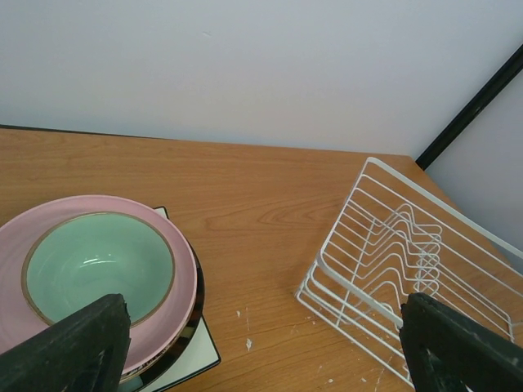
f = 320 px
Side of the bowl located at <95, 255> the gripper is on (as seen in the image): right
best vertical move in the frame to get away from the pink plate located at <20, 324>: up
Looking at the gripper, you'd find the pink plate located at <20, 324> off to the left in this shot.
